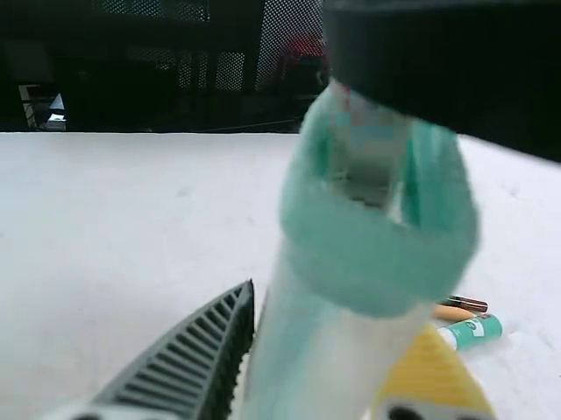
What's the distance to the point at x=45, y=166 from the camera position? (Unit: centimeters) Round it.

42

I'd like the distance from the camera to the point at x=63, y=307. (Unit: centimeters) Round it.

29

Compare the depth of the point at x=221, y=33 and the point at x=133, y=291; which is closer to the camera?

point at x=133, y=291

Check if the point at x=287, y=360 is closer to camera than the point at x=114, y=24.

Yes

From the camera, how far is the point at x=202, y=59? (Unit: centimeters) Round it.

61

